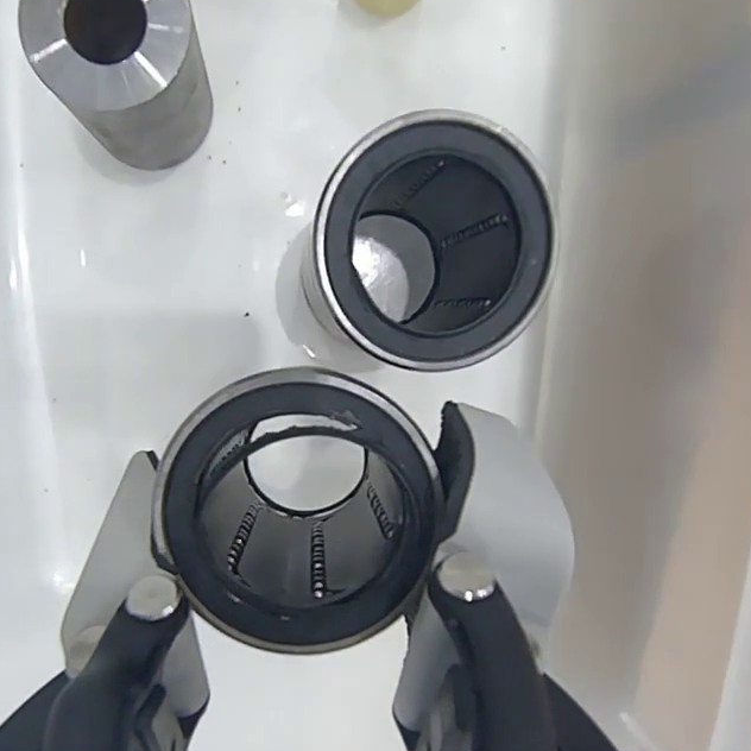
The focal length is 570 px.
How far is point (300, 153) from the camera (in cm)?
17.7
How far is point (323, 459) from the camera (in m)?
0.199
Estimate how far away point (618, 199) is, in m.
0.158
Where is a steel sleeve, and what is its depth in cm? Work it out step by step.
Location: (114, 46)
Edges: (36, 71), (195, 31)
Span in pixels = sqrt((195 - 36)**2 + (71 - 31)**2) = 164 px
Physical span ~ 3.6 cm
Depth = focal length * physical span / span in pixels = 570 * 3.6 / 164 = 12.5 cm
